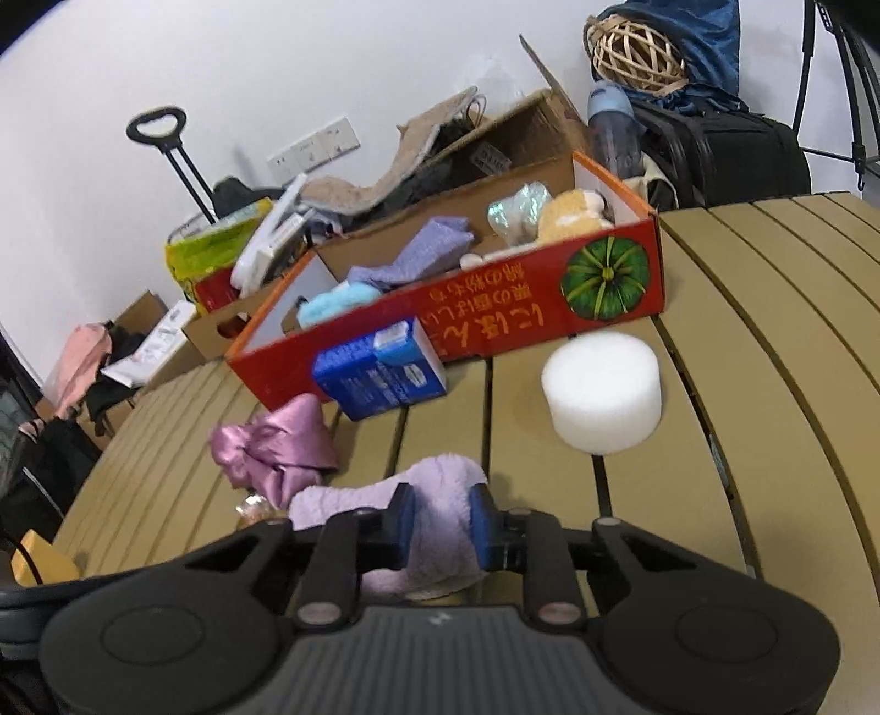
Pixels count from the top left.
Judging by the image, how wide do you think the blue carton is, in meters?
0.053

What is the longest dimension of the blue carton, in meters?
0.076

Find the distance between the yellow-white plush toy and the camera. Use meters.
0.257

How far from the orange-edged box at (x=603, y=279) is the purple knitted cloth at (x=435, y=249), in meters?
0.189

